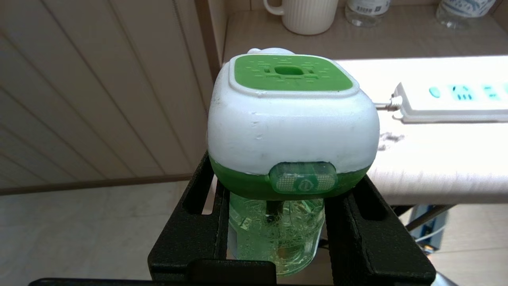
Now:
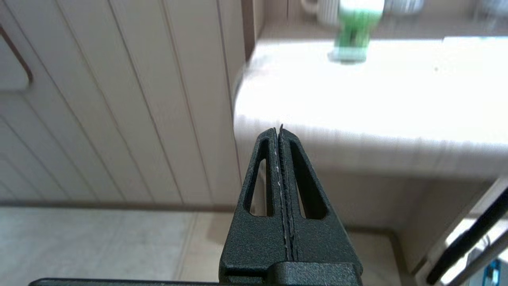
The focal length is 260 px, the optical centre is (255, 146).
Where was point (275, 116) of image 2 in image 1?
hidden
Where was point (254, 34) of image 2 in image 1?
[219, 56]
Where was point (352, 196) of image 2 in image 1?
hidden
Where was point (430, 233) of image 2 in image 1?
hidden
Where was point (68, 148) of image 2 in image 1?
[33, 139]
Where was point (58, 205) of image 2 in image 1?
[37, 188]
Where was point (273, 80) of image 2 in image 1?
hidden
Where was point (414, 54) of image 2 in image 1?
[377, 78]
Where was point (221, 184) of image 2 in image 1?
[200, 155]
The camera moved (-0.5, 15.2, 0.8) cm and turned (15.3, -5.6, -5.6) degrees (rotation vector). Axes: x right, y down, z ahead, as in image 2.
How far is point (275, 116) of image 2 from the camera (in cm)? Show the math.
Same point in image 1: hidden, so can't triangulate
Depth ≈ 29.0 cm
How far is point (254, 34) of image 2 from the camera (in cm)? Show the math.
Same point in image 1: (219, 56)
Lens distortion: small
Without the rotation = (219, 56) rotated by (-15.3, 5.6, 5.6) degrees = (251, 127)
Disparity in y = 127 − 34 = 93 px
Pixels from centre = 127 − 146 = -19 px
Depth = (focal length × move down − pixels from centre × move ahead) ÷ disparity = (260 × 15.2 − (-19) × 0.8) ÷ 93 = (3952 − (-15.2)) ÷ 93 = 3967.2 ÷ 93 = 42.7 cm
